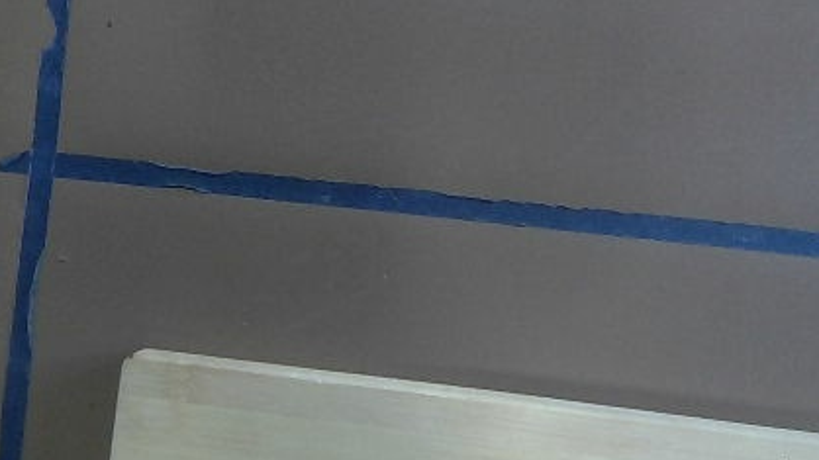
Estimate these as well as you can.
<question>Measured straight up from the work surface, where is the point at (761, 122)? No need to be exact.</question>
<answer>approx. 0 inches</answer>
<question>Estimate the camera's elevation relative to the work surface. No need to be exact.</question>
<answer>approx. 14 inches</answer>
